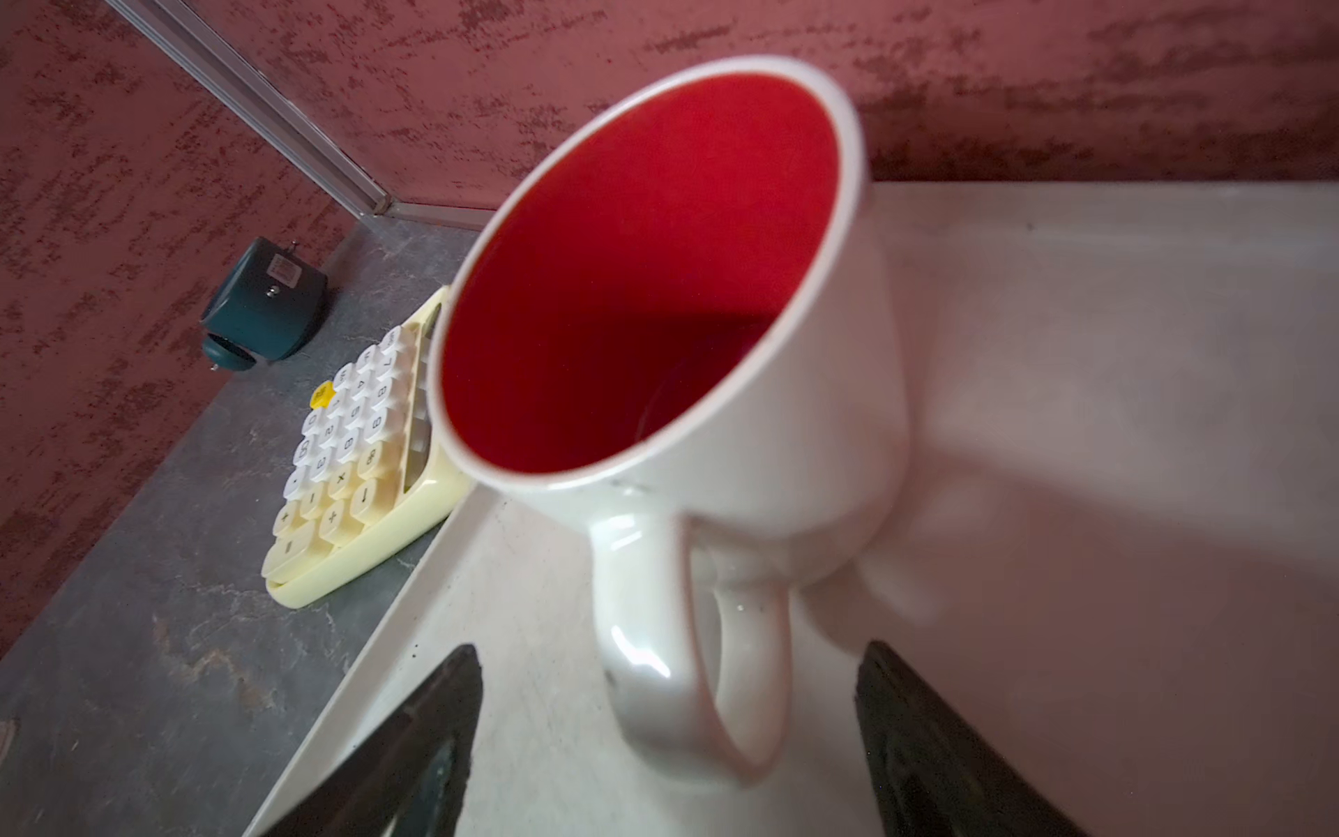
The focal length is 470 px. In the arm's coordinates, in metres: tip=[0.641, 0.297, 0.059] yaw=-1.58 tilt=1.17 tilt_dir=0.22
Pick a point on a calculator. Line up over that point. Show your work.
Calculator: pixel (374, 483)
Spot straight below the gripper: (710, 693)
Error right in the image ≈ -0.137 m
Error up in the image ≈ 0.079 m
Image right, in the arm's axes = (cos(yaw), sin(yaw)) = (cos(-1.58), sin(-1.58)) = (-0.009, -1.000)
Image up, in the arm's axes = (-sin(yaw), cos(yaw)) = (1.000, -0.009)
Move = error right · image right + error up · image up = -0.137 · (-0.009, -1.000) + 0.079 · (1.000, -0.009) = (0.080, 0.136) m
Target = tip + move = (0.641, 0.297) + (0.080, 0.136) = (0.721, 0.433) m
Length of the move = √(0.080² + 0.136²) = 0.158 m
Lined up before moving (within 0.02 m)? 0.158 ≥ 0.02, so no
